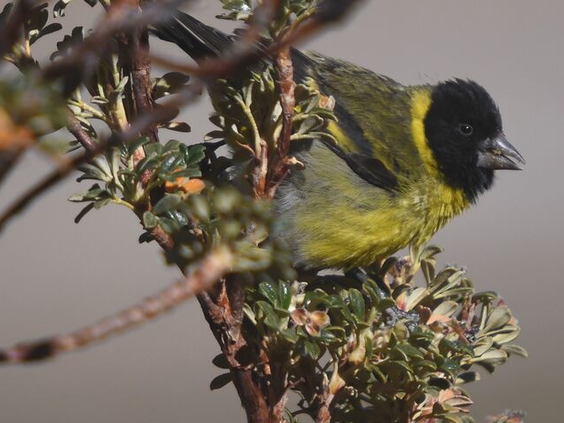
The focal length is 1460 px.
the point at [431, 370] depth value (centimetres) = 30.8
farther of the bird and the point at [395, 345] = bird
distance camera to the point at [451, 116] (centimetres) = 49.4
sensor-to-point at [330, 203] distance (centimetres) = 43.4
